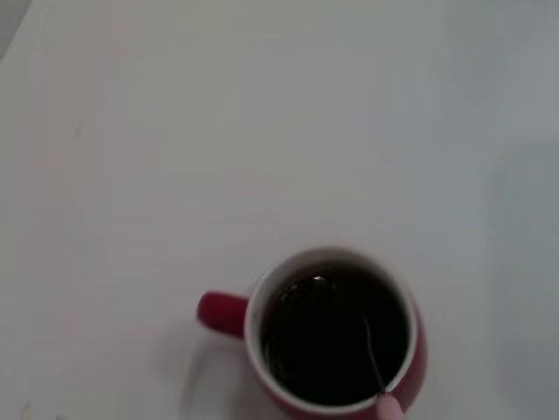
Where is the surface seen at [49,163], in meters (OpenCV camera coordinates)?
(-0.179, -0.039, 0.430)

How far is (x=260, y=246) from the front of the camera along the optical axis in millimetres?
365

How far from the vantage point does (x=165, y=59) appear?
453mm

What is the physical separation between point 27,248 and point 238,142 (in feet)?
0.575

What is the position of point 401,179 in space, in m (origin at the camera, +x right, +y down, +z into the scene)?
(0.087, -0.022, 0.365)

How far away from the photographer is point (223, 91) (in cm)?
42.7

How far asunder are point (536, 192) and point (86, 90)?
357 mm

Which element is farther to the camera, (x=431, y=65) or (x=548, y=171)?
(x=431, y=65)

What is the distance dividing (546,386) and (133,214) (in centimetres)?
28.9

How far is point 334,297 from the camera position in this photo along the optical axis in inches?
11.37

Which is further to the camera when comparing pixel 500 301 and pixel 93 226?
pixel 93 226

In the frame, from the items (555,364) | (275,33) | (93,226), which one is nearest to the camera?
(555,364)

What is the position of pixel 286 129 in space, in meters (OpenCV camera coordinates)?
(0.009, -0.063, 0.401)

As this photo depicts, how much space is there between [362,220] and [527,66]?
16.5 centimetres

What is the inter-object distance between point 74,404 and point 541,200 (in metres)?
0.324

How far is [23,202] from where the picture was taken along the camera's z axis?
41.8 centimetres

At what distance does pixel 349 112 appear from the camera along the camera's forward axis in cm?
39.6

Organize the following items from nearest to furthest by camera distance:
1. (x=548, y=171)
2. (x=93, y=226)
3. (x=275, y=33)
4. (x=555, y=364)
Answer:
(x=555, y=364), (x=548, y=171), (x=93, y=226), (x=275, y=33)

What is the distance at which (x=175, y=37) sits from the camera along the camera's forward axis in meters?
0.462

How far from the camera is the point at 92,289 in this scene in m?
0.376

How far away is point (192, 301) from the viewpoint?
357 mm

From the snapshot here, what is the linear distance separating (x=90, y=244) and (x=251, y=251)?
0.122 m

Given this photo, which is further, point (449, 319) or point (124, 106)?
point (124, 106)
